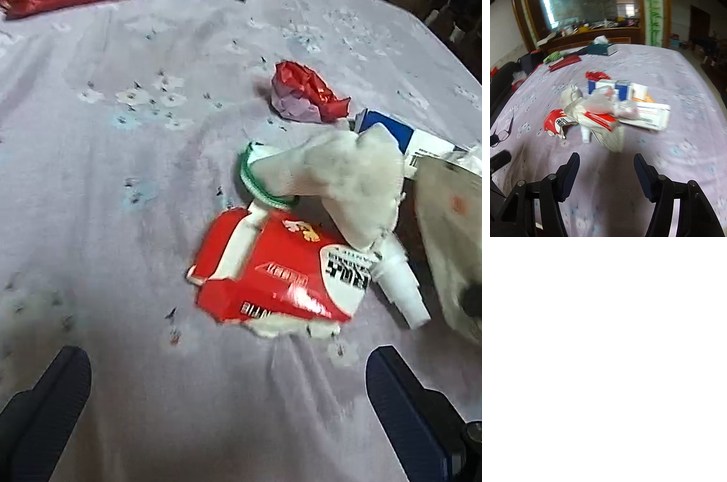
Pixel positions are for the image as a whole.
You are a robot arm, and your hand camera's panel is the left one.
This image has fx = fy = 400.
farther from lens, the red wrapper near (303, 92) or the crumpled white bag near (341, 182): red wrapper
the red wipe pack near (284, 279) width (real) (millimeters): 87
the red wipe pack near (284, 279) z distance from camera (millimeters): 193
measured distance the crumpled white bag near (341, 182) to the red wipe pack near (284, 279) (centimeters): 5.7
